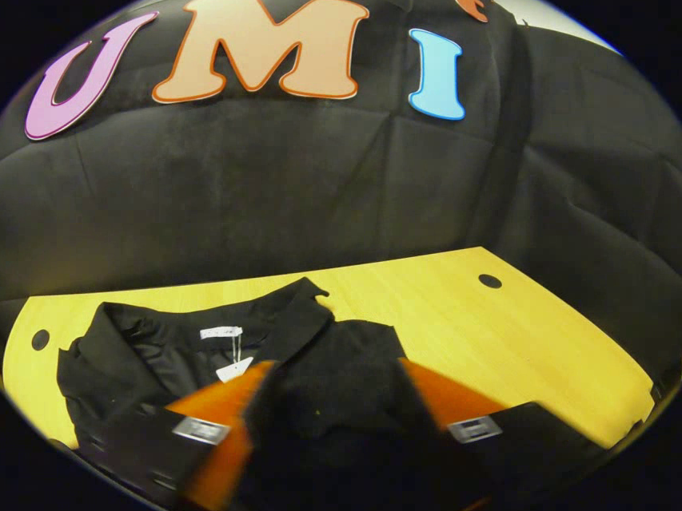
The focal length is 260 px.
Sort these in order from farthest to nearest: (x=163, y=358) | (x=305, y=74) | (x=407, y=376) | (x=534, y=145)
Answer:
(x=534, y=145) > (x=305, y=74) > (x=163, y=358) > (x=407, y=376)

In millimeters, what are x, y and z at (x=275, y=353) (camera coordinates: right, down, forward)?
(-69, 118, 244)

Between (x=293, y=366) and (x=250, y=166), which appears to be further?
(x=250, y=166)

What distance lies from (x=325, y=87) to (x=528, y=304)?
1.794ft

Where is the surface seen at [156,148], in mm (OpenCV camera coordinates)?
(-273, -181, 270)

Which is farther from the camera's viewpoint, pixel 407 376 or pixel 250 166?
pixel 250 166

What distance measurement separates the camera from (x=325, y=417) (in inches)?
7.29

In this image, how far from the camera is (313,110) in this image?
0.34 metres

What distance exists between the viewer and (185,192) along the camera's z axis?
32.5cm

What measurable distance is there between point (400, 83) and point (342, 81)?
4.70 inches

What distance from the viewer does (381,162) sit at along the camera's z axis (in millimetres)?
431

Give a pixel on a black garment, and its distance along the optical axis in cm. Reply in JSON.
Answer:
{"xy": [162, 358], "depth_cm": 20.3}

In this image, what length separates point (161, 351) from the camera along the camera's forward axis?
211 mm

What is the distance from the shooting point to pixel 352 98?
0.35 meters

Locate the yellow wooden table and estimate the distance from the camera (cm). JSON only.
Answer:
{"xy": [489, 326], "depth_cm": 30.8}

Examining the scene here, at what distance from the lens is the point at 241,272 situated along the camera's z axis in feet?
1.43

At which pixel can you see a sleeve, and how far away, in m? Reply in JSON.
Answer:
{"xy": [338, 414], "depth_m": 0.190}

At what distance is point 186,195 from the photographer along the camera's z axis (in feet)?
1.08

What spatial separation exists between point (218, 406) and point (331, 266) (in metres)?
0.44

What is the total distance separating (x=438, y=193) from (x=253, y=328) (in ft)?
1.51
